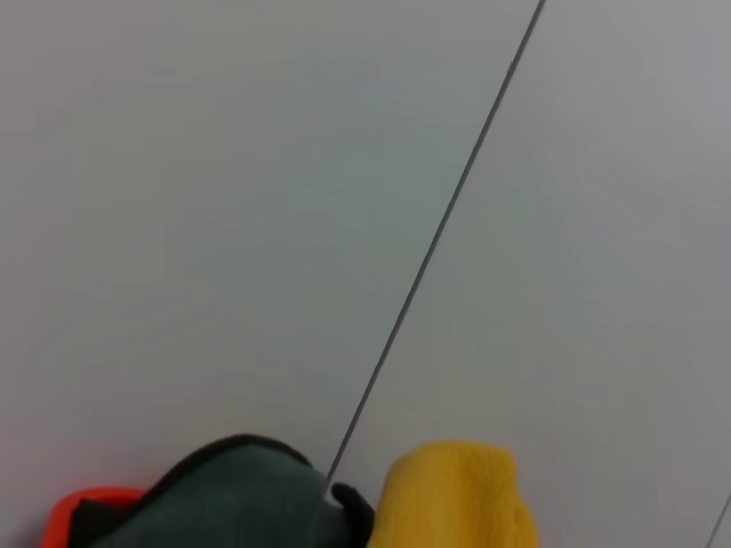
Estimate the distance that separates the point at <520, 61> and the point at <636, 19>. In meters, please. Reply in plain English.
=> I get 0.086 m.
Estimate the distance from the camera to the point at <34, 441>. In meters, please. Reply in plain English.
=> That's 0.319 m.
Which one is closer to the lens, the point at <635, 370> or the point at <372, 384>, in this image? Reply in plain English.
=> The closer one is the point at <372, 384>.
For the point at <636, 19> and the point at <137, 448>, whose distance to the camera is larger? Reply in plain English.
=> The point at <636, 19> is deeper.
Say the depth of the point at <555, 274>. In meters, please. Reply in plain English.
=> 0.432 m, roughly.
Checking: how far is the point at <520, 61> from my camera right now in meters? Reply in plain English.
=> About 0.383 m from the camera.
How far is the point at <555, 274> from the point at <137, 448> in meters? Reply in plain English.
=> It comes to 0.261 m.
